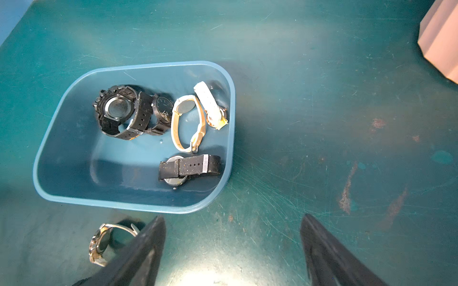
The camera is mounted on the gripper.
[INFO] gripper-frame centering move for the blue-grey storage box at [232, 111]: 0.3 centimetres to the right and 3.3 centimetres up
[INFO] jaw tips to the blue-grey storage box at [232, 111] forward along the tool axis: 10.9 centimetres
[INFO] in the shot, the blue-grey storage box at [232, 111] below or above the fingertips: above
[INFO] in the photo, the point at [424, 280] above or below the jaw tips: below
